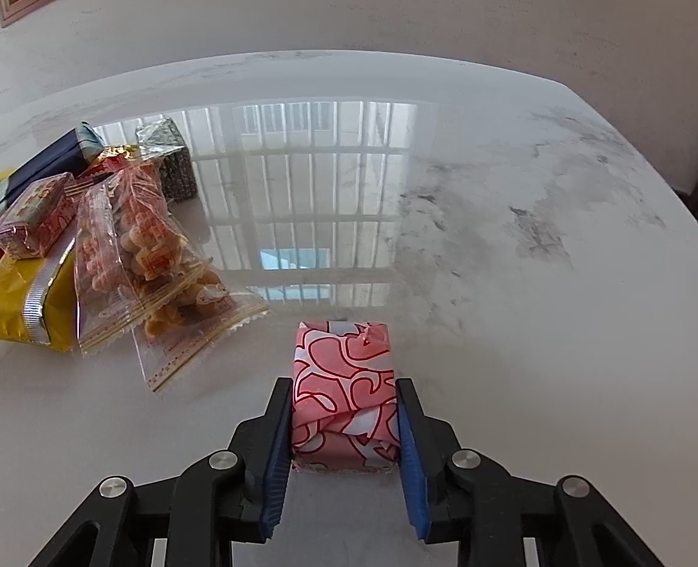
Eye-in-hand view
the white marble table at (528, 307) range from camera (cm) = 16.1
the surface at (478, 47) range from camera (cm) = 90.8
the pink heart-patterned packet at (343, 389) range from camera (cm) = 10.6
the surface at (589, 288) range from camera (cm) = 17.1
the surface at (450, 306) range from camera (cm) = 16.0
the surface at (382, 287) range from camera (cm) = 16.5
